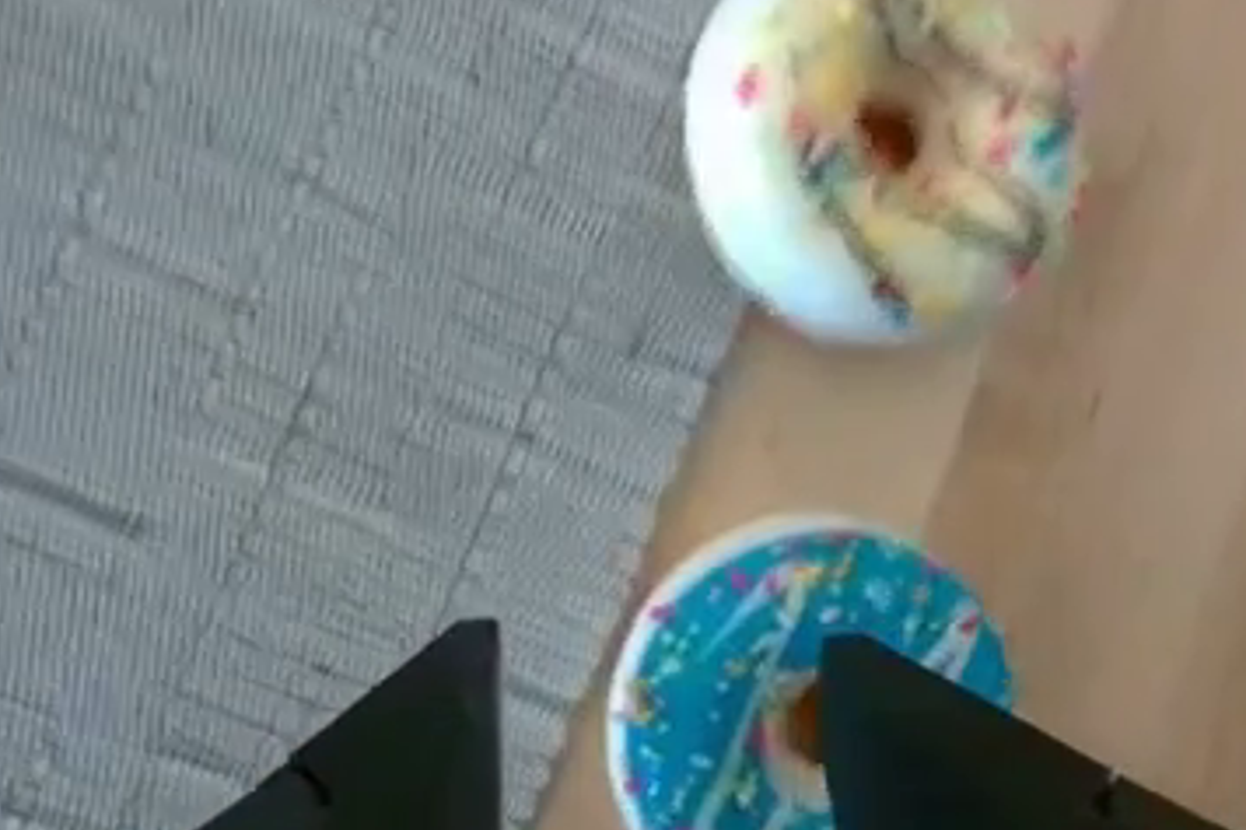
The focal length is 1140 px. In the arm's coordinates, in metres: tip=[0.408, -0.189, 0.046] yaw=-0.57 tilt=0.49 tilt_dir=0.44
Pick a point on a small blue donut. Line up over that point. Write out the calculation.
Small blue donut: pixel (799, 579)
Where the gripper would land: (604, 655)
Gap right in the picture ≈ 0.023 m
Gap up in the picture ≈ 0.008 m
Picture right, in the arm's axes = (cos(yaw), sin(yaw)) = (cos(-0.57), sin(-0.57)) = (0.842, -0.540)
Picture up, in the arm's axes = (-sin(yaw), cos(yaw)) = (0.540, 0.842)
Move = gap right * picture right + gap up * picture up = 0.023 * (0.842, -0.540) + 0.008 * (0.540, 0.842) = (0.024, -0.006) m
Target = tip + move = (0.408, -0.189) + (0.024, -0.006) = (0.432, -0.195) m
Distance to move = sqrt(0.024^2 + (-0.006)^2) = 0.025 m
Lined up before the move (within 0.02 m)? 0.025 >= 0.02, so no
